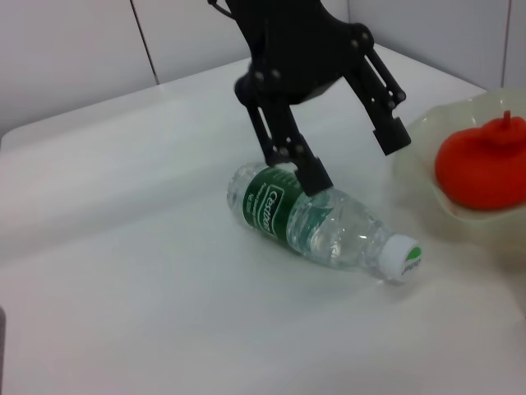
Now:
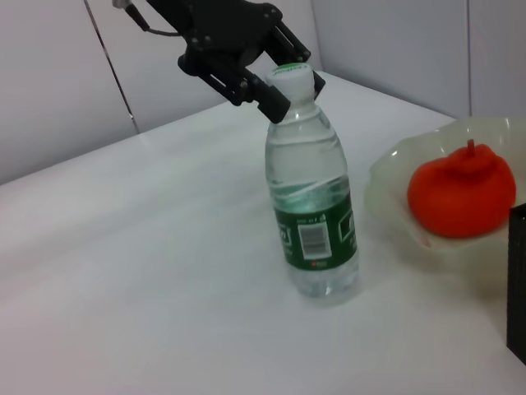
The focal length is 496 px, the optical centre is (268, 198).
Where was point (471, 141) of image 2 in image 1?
[507, 112]
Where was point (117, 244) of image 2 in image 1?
[139, 194]
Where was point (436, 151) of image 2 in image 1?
[466, 121]
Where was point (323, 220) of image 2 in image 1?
moved
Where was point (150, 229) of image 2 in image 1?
[172, 181]
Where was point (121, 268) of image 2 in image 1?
[143, 218]
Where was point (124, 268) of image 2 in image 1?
[146, 218]
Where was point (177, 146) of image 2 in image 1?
[199, 100]
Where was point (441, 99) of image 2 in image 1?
[473, 68]
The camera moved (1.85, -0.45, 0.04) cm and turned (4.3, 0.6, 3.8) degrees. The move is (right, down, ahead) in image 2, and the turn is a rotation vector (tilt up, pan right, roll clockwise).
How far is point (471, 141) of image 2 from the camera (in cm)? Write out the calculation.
Match in image 1: (507, 112)
Lens distortion: small
With the camera's turn undone = (507, 112) rotated by (-4.3, -0.6, -3.8) degrees = (493, 135)
Shift in x = 493 - 471 = 22 px
Pixels from centre = 493 - 268 = 225 px
Depth = (focal length × move right - pixels from centre × move ahead) / shift = (496 × 1.85 - 225 × 0.04) / 22 = (917.6 - 9) / 22 = 908.6 / 22 = 41.3 cm
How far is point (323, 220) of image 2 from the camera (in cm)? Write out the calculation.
Match in image 1: it moved, so can't triangulate
Depth by eye ≈ 36.6 cm
